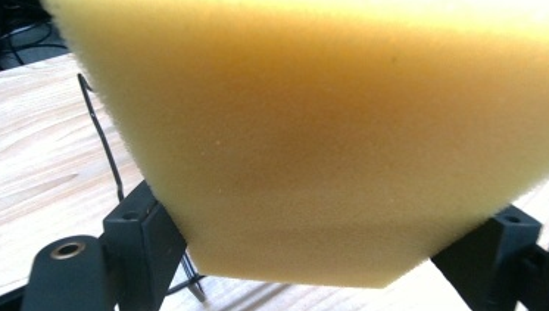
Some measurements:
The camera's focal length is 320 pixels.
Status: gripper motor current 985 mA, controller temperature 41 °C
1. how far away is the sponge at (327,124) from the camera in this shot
Around 1.5 inches
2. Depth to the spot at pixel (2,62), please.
Around 53.3 inches
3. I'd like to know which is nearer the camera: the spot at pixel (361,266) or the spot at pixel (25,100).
The spot at pixel (361,266)
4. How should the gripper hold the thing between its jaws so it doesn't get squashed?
Grip it gently, with light force
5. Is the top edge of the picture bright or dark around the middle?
Bright, nearly washed out
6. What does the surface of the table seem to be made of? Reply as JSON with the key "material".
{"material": "wood or wood-look laminate"}
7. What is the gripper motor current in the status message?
The gripper motor current is 985 mA.
